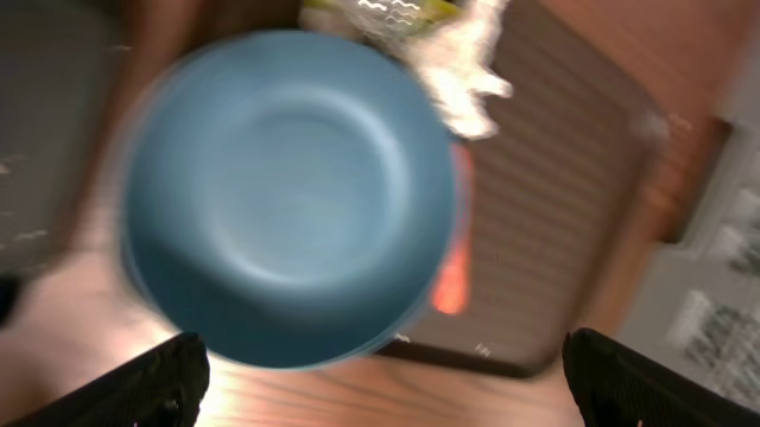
required lateral move for the dark blue plate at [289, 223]:
left
the dark blue plate along-axis offset from the gripper tips (m):
0.167
